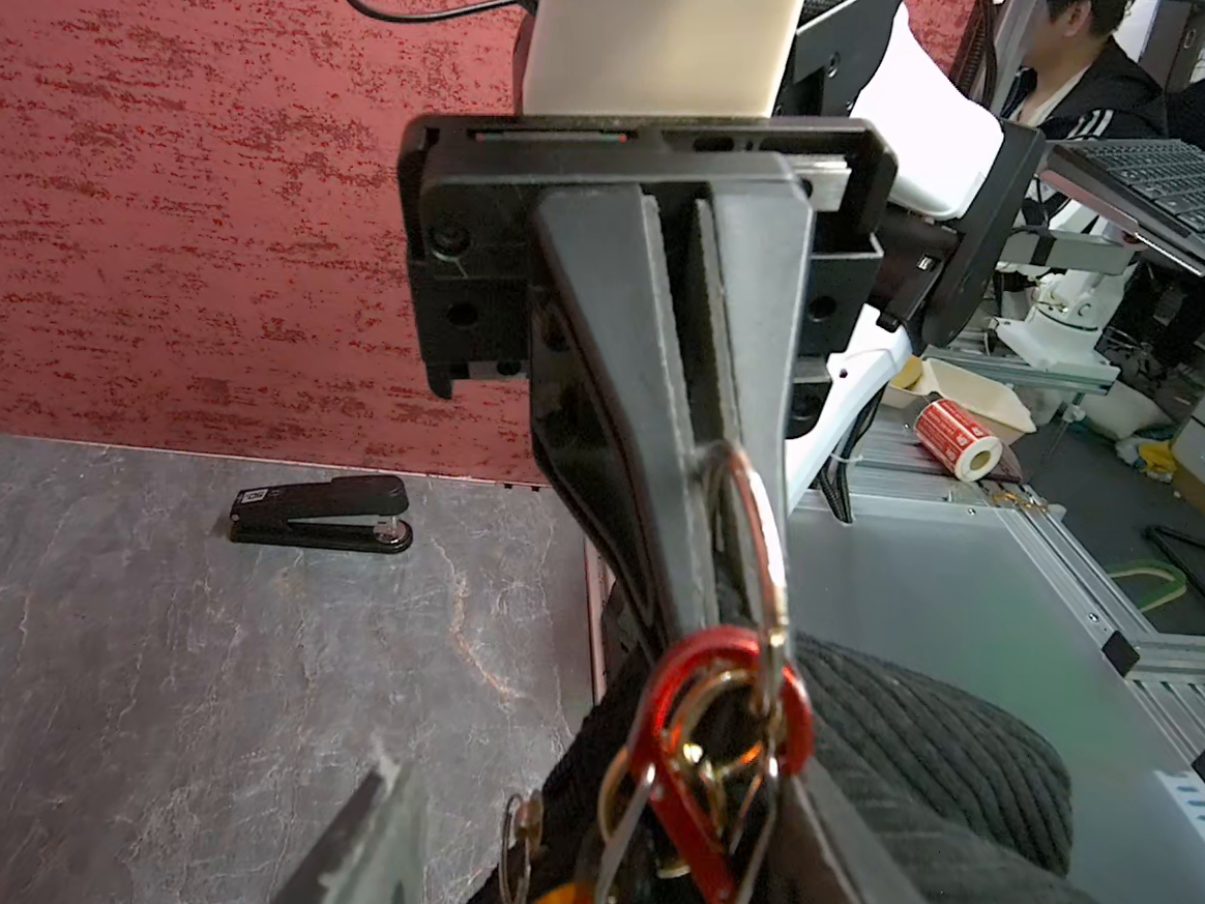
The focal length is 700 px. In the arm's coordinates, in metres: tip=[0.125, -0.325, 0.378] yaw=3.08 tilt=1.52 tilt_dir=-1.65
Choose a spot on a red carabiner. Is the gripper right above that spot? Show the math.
Red carabiner: at (693, 811)
Where the gripper would land: (594, 788)
Offset right in the picture ~ 0.011 m
Offset up in the picture ~ -0.006 m
Picture right, in the arm's axes = (cos(yaw), sin(yaw)) = (cos(3.08), sin(3.08)) = (-0.998, 0.062)
Picture up, in the arm's axes = (-sin(yaw), cos(yaw)) = (-0.062, -0.998)
Move = offset right * picture right + offset up * picture up = 0.011 * (-0.998, 0.062) + (-0.006) * (-0.062, -0.998) = (-0.011, 0.007) m
Goal = tip + move = (0.125, -0.325) + (-0.011, 0.007) = (0.114, -0.318) m
Length of the move = sqrt((-0.011)**2 + 0.007**2) = 0.013 m
Lined up (within 0.02 m)? 0.013 < 0.02, so yes
